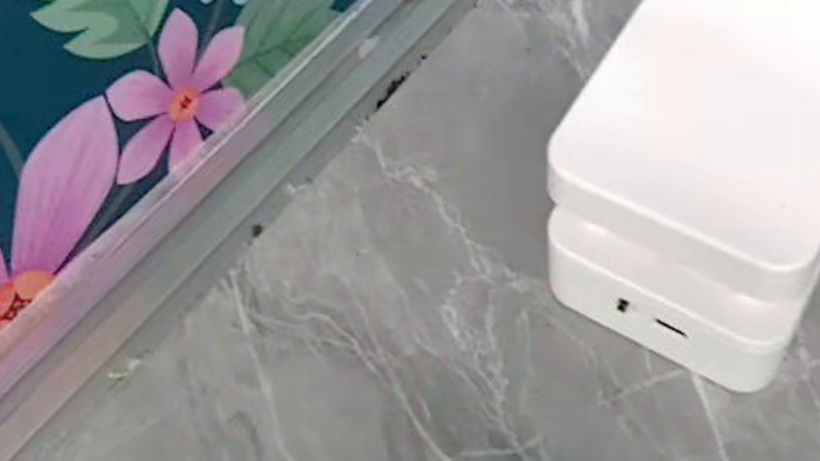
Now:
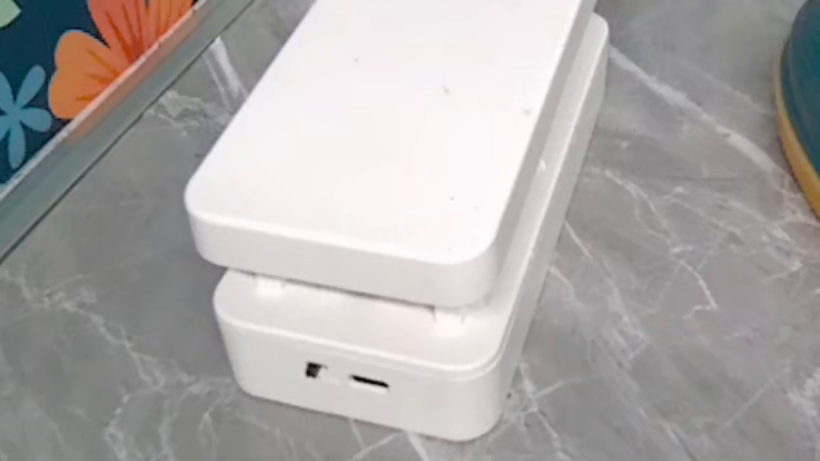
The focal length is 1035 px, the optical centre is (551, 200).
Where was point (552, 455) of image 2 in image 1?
[815, 425]
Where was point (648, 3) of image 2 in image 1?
out of view
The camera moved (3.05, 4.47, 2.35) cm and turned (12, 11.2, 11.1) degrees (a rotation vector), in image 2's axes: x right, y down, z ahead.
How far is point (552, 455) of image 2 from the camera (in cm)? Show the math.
In image 1: (815, 425)
Lens distortion: small, but non-square pixels can throw off triangulation
Depth ≈ 23.3 cm
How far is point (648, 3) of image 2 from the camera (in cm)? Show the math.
In image 1: out of view, so can't triangulate
Depth ≈ 37.9 cm
